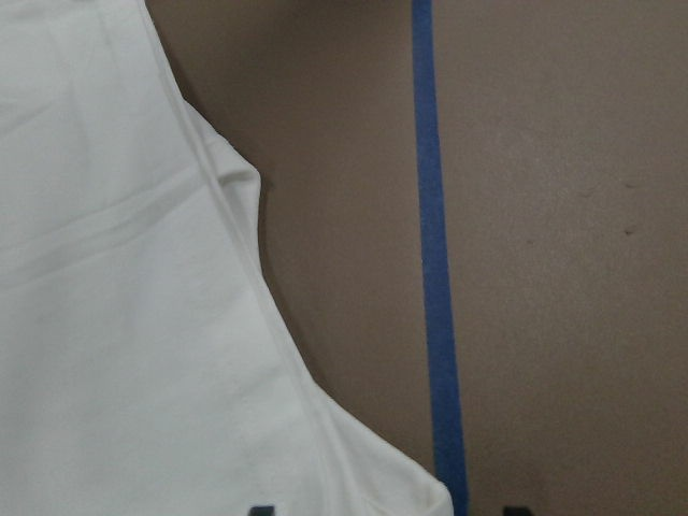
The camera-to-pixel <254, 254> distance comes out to 205 mm.
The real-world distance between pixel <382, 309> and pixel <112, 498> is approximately 114 mm.
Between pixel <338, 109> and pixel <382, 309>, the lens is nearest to pixel <382, 309>.
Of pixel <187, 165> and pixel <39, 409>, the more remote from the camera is pixel <187, 165>.
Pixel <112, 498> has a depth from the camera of 168 mm.
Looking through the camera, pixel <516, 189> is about 205 mm away.
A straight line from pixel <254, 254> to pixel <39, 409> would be 98 mm long.
